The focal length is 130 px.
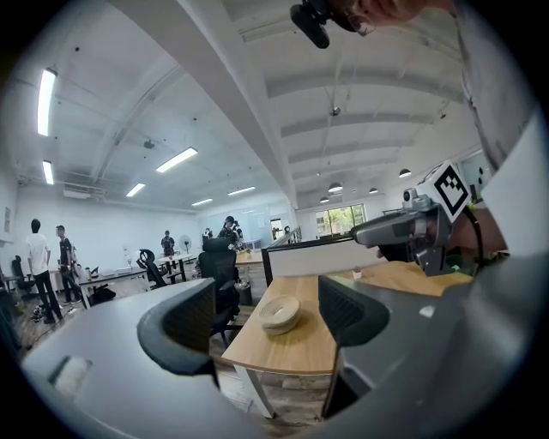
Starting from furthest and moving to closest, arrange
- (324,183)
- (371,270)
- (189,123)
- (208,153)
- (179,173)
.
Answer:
1. (324,183)
2. (179,173)
3. (208,153)
4. (189,123)
5. (371,270)

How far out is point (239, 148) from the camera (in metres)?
3.681

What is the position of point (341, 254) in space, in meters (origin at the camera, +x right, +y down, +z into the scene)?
(0.571, 0.299, 0.976)

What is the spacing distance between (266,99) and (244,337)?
294.1 cm

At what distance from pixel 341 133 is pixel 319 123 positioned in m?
1.071

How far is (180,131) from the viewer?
234.0cm

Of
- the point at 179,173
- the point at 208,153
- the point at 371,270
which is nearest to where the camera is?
the point at 371,270

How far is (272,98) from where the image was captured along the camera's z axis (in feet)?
6.359

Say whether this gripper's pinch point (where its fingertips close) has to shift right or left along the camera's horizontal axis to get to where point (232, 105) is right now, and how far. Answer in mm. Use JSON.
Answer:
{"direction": "left", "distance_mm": 330}

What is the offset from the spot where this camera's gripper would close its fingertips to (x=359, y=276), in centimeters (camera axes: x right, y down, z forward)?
(59.8, 35.4, 64.7)

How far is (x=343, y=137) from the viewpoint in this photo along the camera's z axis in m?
3.804

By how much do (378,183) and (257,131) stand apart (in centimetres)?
801.8

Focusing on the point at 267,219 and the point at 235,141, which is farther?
the point at 267,219

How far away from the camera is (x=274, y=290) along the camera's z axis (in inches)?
33.83

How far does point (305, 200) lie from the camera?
6327mm

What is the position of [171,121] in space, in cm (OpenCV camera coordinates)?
(-215.1, -207.6, 196.3)

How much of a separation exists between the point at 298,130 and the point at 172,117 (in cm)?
316.1

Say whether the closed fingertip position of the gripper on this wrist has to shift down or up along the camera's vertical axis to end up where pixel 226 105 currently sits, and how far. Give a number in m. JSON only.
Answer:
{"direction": "up", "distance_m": 0.940}

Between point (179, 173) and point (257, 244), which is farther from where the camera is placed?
point (257, 244)

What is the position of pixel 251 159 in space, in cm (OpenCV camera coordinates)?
(-74.9, -213.3, 440.7)

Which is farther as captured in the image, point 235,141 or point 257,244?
point 257,244

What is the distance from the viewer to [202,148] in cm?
322.5

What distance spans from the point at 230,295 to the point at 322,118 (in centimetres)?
437.5

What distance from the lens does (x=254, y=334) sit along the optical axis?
44.6cm

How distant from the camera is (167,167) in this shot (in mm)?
2318

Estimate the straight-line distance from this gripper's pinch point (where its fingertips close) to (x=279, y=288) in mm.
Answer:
891

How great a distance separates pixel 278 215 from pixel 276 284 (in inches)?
196.33
